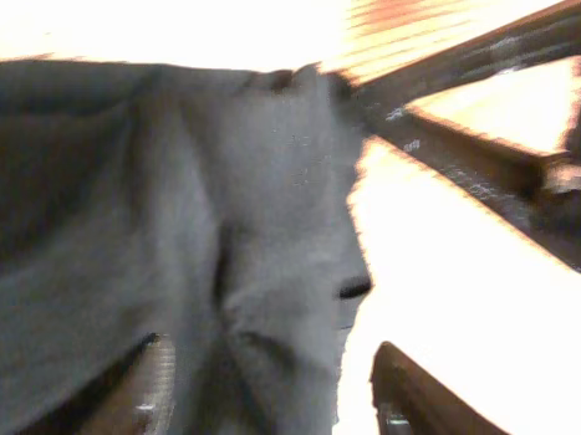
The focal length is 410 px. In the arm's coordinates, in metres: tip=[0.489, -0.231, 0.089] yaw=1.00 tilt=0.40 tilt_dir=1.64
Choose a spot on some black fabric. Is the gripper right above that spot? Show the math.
Black fabric: at (110, 196)
Spot straight below the gripper: (203, 244)
Gap right in the image ≈ -0.038 m
Gap up in the image ≈ 0.023 m
Image right, in the arm's axes = (cos(yaw), sin(yaw)) = (cos(1.00), sin(1.00)) = (0.540, 0.841)
Image up, in the arm's axes = (-sin(yaw), cos(yaw)) = (-0.841, 0.540)
Move = gap right × image right + gap up × image up = -0.038 × (0.540, 0.841) + 0.023 × (-0.841, 0.540) = (-0.040, -0.020) m
New position = tip + move = (0.489, -0.231) + (-0.040, -0.020) = (0.449, -0.251) m
Distance to move = √((-0.040)² + (-0.020)²) = 0.045 m
Lined up (within 0.02 m)? 0.045 ≥ 0.02, so no
